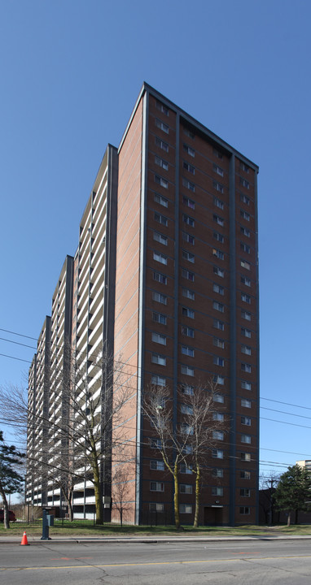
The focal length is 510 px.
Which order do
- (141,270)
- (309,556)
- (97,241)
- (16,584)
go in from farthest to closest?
1. (97,241)
2. (141,270)
3. (309,556)
4. (16,584)

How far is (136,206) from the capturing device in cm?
5716

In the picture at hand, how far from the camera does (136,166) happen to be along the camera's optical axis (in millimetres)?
59281

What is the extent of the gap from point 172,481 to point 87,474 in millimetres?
8571

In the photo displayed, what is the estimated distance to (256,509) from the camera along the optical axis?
187 ft

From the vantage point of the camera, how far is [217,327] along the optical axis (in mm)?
59719

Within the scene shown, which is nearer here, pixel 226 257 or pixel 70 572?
pixel 70 572

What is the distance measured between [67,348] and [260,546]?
21.8 metres

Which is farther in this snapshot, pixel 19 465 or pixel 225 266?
pixel 225 266

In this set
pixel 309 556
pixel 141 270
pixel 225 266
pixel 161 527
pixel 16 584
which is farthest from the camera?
pixel 225 266

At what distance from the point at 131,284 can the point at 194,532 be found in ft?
90.1

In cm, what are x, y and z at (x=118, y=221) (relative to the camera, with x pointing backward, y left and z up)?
(-6544, 480, 922)

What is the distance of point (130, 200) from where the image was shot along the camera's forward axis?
60.1m

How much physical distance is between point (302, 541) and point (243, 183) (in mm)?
49188

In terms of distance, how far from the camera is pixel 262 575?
14.1 m

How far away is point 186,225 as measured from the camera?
5966 centimetres

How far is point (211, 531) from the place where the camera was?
3662 cm

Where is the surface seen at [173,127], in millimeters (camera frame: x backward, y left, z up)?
(-61625, -2233, 20100)

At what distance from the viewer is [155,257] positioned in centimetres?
5431

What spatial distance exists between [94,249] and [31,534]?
54857 millimetres

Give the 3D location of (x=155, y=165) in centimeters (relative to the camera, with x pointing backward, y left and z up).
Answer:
(-5794, -5, 1460)

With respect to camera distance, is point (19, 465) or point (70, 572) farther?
point (19, 465)

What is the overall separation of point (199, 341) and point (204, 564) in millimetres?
41140
